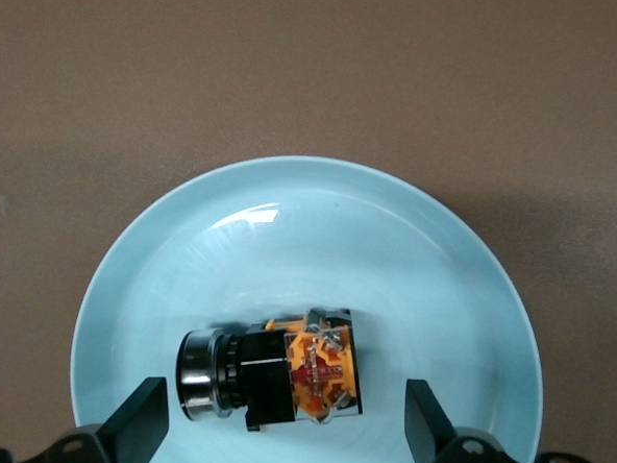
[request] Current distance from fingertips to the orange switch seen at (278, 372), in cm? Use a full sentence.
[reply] The orange switch seen at (278, 372) lies roughly 2.5 cm from the fingertips.
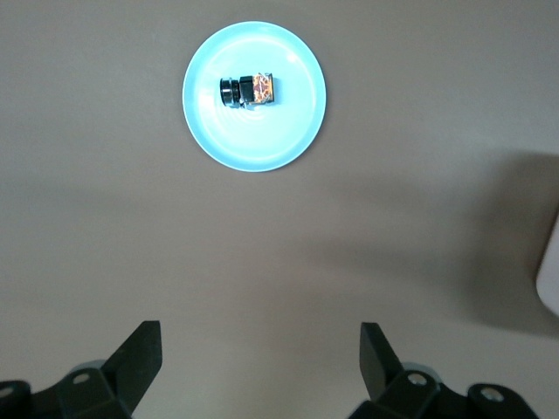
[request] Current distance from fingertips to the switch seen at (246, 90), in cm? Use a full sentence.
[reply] The switch seen at (246, 90) lies roughly 33.7 cm from the fingertips.
